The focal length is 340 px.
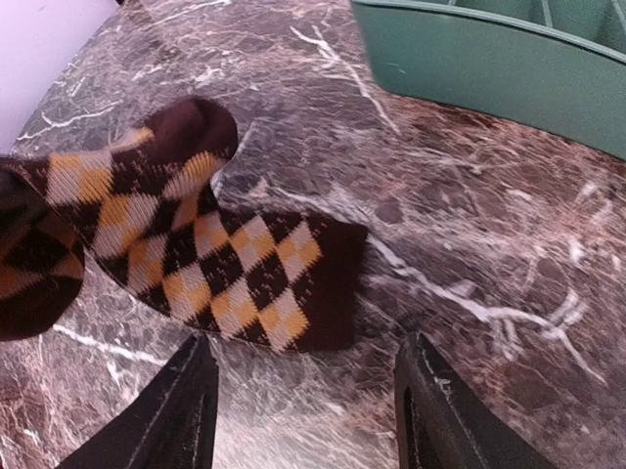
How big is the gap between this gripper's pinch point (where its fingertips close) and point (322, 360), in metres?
0.094

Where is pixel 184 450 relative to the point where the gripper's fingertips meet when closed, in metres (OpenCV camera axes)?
(-0.029, 0.020, -0.017)

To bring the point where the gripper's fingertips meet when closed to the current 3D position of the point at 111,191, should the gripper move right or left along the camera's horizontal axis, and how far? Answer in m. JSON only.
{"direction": "left", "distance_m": 0.074}

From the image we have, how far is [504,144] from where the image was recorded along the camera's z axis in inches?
7.16

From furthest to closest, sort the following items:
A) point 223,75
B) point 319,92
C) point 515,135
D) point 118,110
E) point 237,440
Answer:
point 118,110 → point 223,75 → point 319,92 → point 515,135 → point 237,440

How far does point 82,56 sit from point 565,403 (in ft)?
2.359

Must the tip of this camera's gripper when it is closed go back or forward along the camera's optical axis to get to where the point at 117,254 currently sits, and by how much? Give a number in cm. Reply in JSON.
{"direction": "forward", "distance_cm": 4.6}

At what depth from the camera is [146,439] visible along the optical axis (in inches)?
1.68

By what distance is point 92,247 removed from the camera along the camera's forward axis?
0.115m

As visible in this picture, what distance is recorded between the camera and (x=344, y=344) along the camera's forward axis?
0.545 ft

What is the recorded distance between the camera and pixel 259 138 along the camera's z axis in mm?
234

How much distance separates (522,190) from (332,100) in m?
0.144

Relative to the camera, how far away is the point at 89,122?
32.4 cm

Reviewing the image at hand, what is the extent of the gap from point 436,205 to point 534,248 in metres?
0.062

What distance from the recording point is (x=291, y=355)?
17.2 cm

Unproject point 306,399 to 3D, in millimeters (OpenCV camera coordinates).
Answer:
(2, 85, 161)

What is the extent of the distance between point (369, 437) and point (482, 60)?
206 millimetres

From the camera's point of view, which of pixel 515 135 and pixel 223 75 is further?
pixel 223 75

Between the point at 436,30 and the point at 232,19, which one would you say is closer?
the point at 436,30

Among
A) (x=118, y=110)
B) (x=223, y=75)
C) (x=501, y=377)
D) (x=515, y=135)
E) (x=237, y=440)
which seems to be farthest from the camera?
(x=118, y=110)

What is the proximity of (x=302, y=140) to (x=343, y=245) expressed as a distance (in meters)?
0.083

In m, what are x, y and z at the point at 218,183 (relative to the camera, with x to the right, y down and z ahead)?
(-0.060, -0.037, 0.229)

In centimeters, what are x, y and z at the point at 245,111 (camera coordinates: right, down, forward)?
(-4.6, -9.7, 24.9)

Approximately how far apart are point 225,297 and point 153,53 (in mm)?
336

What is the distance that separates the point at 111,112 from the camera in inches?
12.39

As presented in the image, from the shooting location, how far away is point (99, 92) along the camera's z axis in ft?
1.138

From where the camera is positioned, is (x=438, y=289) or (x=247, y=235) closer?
(x=438, y=289)
